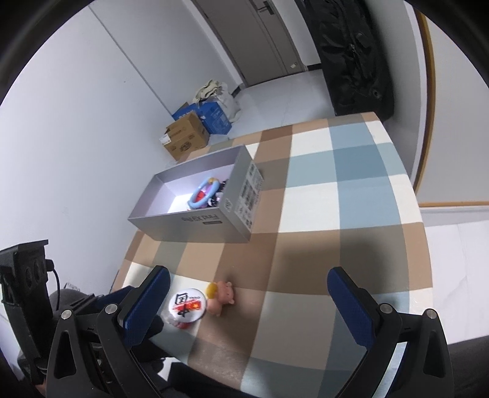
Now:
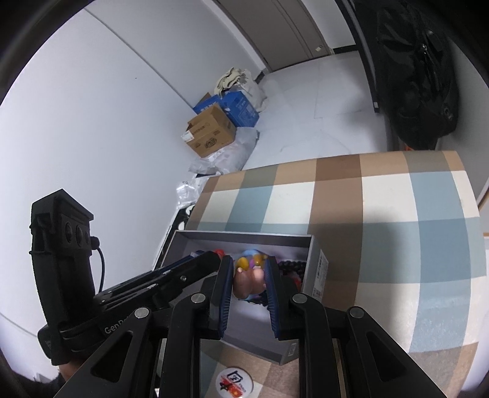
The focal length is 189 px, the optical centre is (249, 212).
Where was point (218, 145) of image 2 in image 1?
[192, 149]
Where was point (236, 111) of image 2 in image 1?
[210, 119]
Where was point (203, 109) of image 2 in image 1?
[181, 116]
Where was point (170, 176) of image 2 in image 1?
[146, 175]
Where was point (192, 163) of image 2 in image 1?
[167, 165]
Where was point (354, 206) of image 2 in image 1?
[285, 149]
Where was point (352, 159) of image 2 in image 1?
[287, 127]
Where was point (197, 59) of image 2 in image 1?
[180, 70]
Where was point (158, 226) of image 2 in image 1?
hidden
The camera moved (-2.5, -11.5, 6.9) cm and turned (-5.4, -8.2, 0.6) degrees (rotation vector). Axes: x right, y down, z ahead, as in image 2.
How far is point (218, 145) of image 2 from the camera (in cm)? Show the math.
In image 1: (192, 149)
Lens distortion: too large to triangulate
Depth ≈ 107.6 cm
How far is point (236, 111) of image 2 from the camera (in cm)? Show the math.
In image 1: (210, 119)
Lens distortion: too large to triangulate
Depth ≈ 112.5 cm
